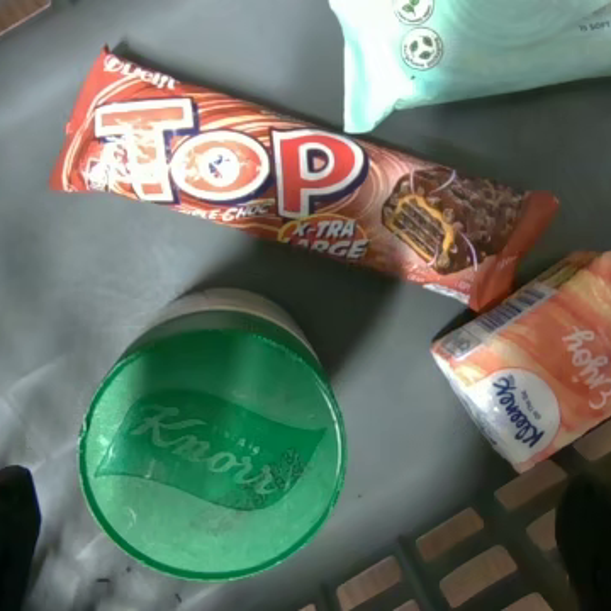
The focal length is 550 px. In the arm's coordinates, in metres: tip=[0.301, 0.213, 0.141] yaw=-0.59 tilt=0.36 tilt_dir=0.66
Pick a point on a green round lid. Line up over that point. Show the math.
Green round lid: at (213, 459)
Going straight down, the gripper lands at: (270, 425)
Error right in the picture ≈ -0.015 m
Error up in the picture ≈ -0.009 m
Picture right, in the arm's axes = (cos(yaw), sin(yaw)) = (cos(-0.59), sin(-0.59)) = (0.831, -0.556)
Picture up, in the arm's axes = (-sin(yaw), cos(yaw)) = (0.556, 0.831)
Move = error right × picture right + error up × picture up = -0.015 × (0.831, -0.556) + (-0.009) × (0.556, 0.831) = (-0.017, 0.001) m
New position = tip + move = (0.301, 0.213) + (-0.017, 0.001) = (0.284, 0.214) m
Distance to move = √((-0.017)² + 0.001²) = 0.017 m
Lined up to begin with (within 0.02 m)? 0.017 < 0.02, so yes
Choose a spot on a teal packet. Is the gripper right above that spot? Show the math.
Teal packet: at (435, 51)
Going straight down, the gripper lands at: (270, 425)
Error right in the picture ≈ 0.060 m
Error up in the picture ≈ 0.110 m
Picture right, in the arm's axes = (cos(yaw), sin(yaw)) = (cos(-0.59), sin(-0.59)) = (0.831, -0.556)
Picture up, in the arm's axes = (-sin(yaw), cos(yaw)) = (0.556, 0.831)
Move = error right × picture right + error up × picture up = 0.060 × (0.831, -0.556) + 0.110 × (0.556, 0.831) = (0.111, 0.058) m
New position = tip + move = (0.301, 0.213) + (0.111, 0.058) = (0.412, 0.271) m
Distance to move = √(0.111² + 0.058²) = 0.125 m
Lined up (within 0.02 m)? 0.125 ≥ 0.02, so no
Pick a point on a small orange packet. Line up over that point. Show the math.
Small orange packet: at (559, 355)
Going straight down, the gripper lands at: (270, 425)
Error right in the picture ≈ 0.107 m
Error up in the picture ≈ 0.005 m
Picture right, in the arm's axes = (cos(yaw), sin(yaw)) = (cos(-0.59), sin(-0.59)) = (0.831, -0.556)
Picture up, in the arm's axes = (-sin(yaw), cos(yaw)) = (0.556, 0.831)
Move = error right × picture right + error up × picture up = 0.107 × (0.831, -0.556) + 0.005 × (0.556, 0.831) = (0.092, -0.055) m
New position = tip + move = (0.301, 0.213) + (0.092, -0.055) = (0.393, 0.158) m
Distance to move = √(0.092² + (-0.055)²) = 0.107 m
Lined up to begin with (within 0.02 m)? 0.107 ≥ 0.02, so no
